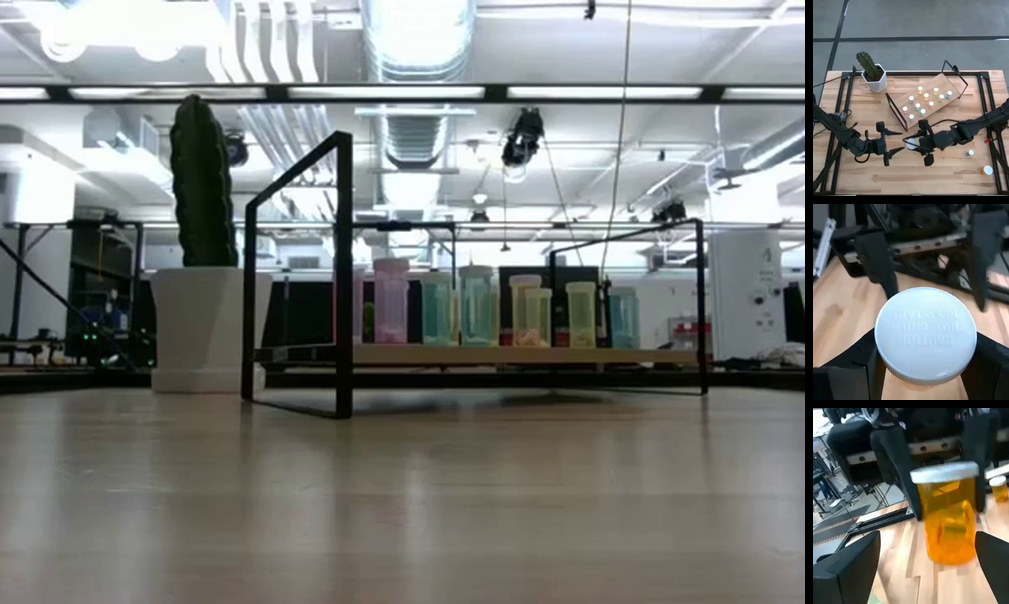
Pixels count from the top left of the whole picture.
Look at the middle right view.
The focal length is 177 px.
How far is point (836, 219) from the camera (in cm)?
45.2
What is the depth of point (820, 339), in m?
0.340
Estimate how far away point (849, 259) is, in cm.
17.7
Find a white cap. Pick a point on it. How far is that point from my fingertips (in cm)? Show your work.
Where the fingertips would meet: at (923, 330), depth ≈ 10.9 cm
White cap: at (926, 334), depth ≈ 7.0 cm
Ahead = object depth - fingertip depth = 7.0 - 10.9 = -3.9 cm
Right of the fingertips ≈ -0.3 cm
Down from the fingertips ≈ -0.5 cm
Straight-line distance = √(ahead² + right² + down²) = √((-3.9)² + (-0.3)² + (-0.5)²) = 3.9 cm
